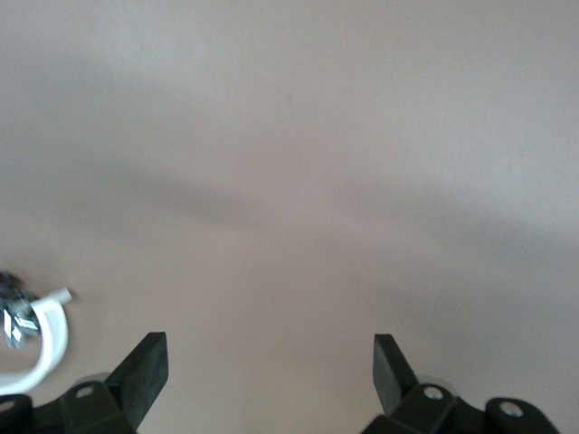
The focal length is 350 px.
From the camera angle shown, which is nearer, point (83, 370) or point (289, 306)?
point (289, 306)

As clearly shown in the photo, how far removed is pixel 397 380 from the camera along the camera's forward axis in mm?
114

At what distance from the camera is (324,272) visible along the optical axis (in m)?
0.356

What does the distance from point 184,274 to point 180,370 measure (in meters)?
0.119

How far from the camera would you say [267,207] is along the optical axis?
0.341m

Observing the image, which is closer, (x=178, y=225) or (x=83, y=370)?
(x=178, y=225)

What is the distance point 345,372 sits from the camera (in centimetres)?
38.7

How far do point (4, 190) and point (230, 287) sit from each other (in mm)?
246

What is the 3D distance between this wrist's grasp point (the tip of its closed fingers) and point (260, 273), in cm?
19.6

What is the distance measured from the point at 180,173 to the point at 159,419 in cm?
29.7

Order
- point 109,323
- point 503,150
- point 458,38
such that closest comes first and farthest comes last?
point 458,38, point 503,150, point 109,323

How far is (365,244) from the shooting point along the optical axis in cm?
34.6

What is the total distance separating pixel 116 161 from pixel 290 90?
0.180 meters

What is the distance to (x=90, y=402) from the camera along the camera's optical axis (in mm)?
101

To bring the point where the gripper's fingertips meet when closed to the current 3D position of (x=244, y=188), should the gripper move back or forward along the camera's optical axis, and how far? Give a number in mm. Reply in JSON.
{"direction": "forward", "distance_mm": 173}

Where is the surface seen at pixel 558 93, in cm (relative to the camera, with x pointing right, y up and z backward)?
(23.2, 11.1, -30.3)

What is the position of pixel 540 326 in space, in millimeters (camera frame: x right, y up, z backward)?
(259, -111, -363)

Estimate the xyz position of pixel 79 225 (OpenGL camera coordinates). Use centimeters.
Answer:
(-21.7, -0.5, -35.4)

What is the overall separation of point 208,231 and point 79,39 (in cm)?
20.6

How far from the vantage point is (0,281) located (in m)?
0.362

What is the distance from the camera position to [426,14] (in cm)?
29.2

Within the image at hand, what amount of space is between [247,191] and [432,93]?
0.189 metres

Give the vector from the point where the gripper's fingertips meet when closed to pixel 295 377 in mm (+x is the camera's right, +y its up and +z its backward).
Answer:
(14, -113, -227)

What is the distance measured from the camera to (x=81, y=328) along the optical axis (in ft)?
1.265

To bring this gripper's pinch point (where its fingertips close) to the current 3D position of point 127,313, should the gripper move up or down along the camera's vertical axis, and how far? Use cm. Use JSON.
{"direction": "down", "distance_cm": 3.8}

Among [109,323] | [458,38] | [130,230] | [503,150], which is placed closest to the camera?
[458,38]

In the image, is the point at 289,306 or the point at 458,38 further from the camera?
the point at 289,306
